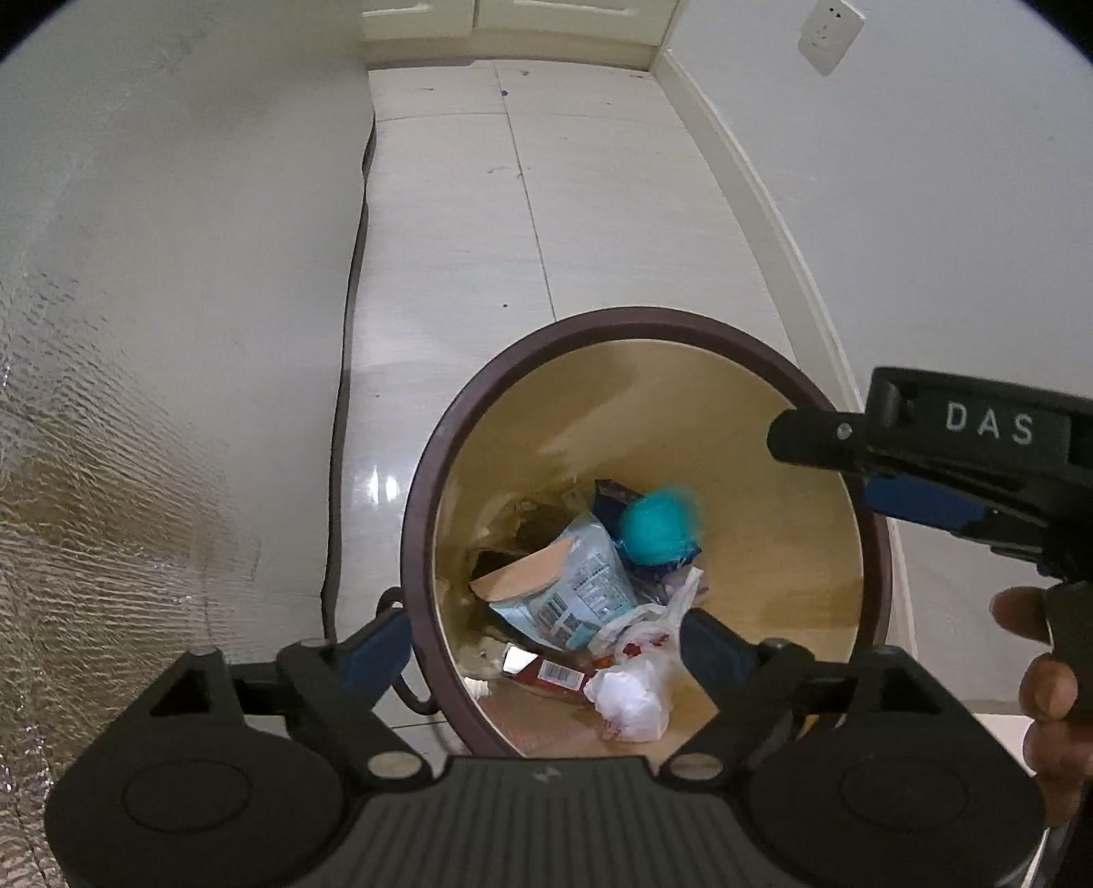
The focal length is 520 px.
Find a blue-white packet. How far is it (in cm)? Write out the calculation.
Location: (581, 587)
Edge pixels: (530, 637), (616, 551)
Apparent size = sqrt((616 - 530)^2 + (637 - 551)^2) = 122 px
Real size: about 9.5 cm
Distance from the camera = focal length * real size / apparent size = 520 * 9.5 / 122 = 40.5 cm
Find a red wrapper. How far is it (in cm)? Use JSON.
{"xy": [553, 675], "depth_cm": 37.7}
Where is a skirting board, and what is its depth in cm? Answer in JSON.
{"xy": [764, 226], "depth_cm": 57.5}
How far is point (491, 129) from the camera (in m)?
0.59
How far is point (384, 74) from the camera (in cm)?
59.8
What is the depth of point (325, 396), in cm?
39.7
